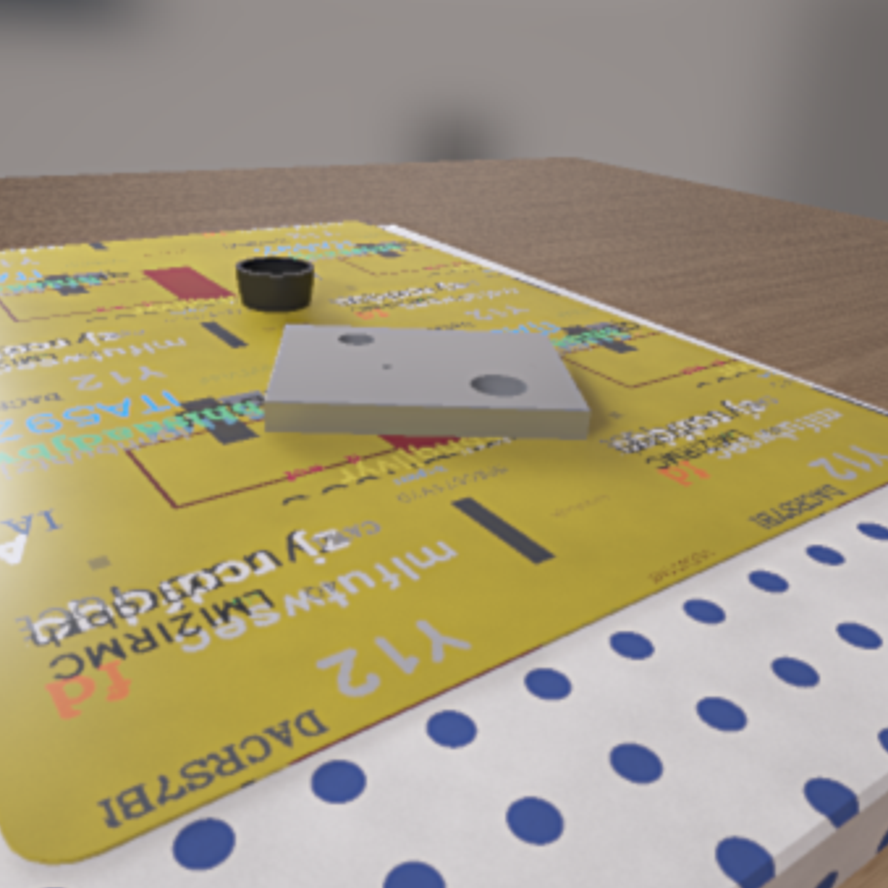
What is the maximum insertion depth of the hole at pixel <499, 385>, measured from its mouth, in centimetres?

0.6

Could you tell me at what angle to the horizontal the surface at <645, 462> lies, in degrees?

0

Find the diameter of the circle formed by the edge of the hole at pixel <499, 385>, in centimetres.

2.2

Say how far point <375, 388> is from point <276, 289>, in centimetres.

13.3

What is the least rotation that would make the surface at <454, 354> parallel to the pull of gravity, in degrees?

90

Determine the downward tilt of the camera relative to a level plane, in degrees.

26

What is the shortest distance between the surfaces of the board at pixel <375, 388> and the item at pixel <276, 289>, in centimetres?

5.2

